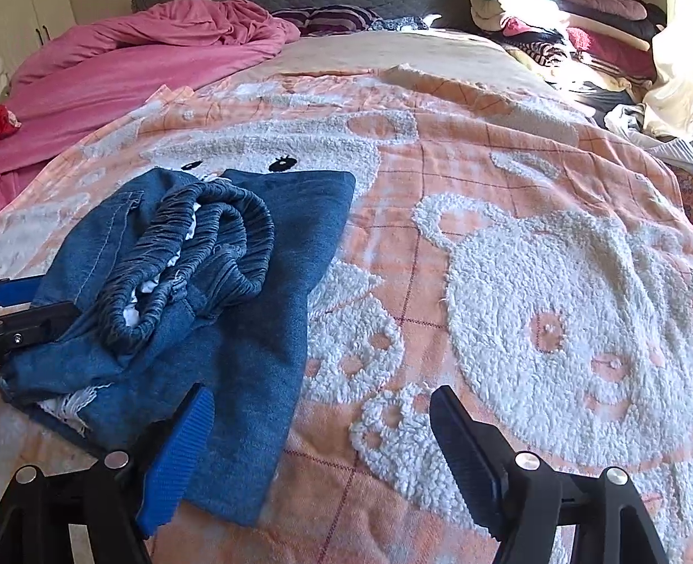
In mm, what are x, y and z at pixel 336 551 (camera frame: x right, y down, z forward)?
(-2, 103, 103)

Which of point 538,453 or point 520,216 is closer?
point 538,453

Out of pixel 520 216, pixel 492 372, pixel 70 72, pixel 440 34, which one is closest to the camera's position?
pixel 492 372

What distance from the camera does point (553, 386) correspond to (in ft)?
0.47

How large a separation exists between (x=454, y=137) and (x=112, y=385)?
1.174 ft

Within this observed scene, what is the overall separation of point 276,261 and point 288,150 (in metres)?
0.19

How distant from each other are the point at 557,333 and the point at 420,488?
11.0 centimetres

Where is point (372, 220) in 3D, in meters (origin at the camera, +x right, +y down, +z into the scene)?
(0.018, -0.043, 0.239)

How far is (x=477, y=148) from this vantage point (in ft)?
1.01

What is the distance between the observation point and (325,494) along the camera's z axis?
11.9cm

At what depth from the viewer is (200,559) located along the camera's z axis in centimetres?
10.0

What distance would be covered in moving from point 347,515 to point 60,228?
0.41 metres

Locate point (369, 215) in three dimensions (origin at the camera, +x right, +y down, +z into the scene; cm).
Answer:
(1.7, -4.7, 24.4)

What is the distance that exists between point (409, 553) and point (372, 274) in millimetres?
146

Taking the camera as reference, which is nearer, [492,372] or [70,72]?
[492,372]

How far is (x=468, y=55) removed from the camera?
0.76m

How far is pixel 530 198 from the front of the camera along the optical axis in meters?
0.25

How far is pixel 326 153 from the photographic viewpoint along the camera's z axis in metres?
0.32

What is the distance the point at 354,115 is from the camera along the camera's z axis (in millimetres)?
366

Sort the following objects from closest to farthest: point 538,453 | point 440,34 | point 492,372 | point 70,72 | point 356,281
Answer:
point 538,453, point 492,372, point 356,281, point 70,72, point 440,34

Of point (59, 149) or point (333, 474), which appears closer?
point (333, 474)

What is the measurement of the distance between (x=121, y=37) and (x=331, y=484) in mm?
962

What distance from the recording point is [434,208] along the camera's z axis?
24.3cm
